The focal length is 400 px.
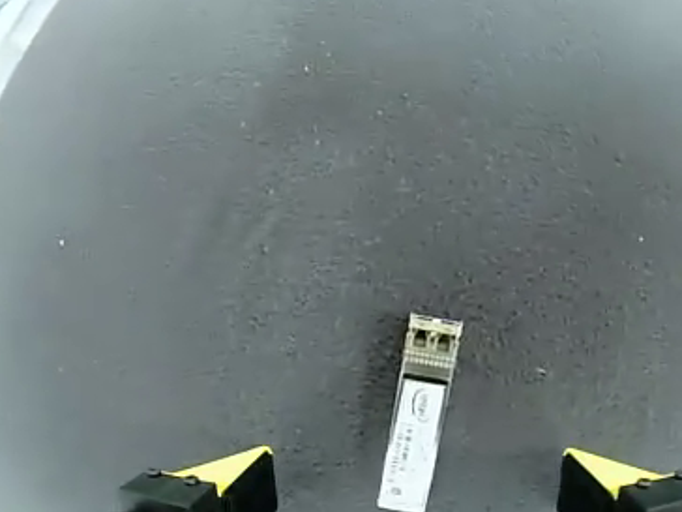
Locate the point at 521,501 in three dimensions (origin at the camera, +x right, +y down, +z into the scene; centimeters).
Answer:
(5.3, 7.4, 9.3)

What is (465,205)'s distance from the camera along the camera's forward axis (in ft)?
0.373

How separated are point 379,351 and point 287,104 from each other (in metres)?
0.091

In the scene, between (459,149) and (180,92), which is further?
(180,92)

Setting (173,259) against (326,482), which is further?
(173,259)

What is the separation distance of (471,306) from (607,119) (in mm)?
83

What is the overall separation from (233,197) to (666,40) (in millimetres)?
187

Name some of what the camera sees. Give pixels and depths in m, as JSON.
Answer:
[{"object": "module", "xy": [420, 417], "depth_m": 0.099}]

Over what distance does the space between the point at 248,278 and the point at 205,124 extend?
0.065 m

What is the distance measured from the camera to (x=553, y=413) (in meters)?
0.096

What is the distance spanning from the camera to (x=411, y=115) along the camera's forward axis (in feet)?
0.403

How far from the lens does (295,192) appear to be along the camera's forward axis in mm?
127

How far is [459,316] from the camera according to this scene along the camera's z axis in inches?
4.27

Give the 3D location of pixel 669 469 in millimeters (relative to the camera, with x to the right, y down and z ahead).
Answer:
(106, 69, 81)

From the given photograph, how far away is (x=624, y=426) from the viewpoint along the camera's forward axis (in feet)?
0.293

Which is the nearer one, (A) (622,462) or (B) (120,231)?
(A) (622,462)

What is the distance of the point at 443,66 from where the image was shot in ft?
0.407

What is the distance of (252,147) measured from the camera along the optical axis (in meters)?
0.134
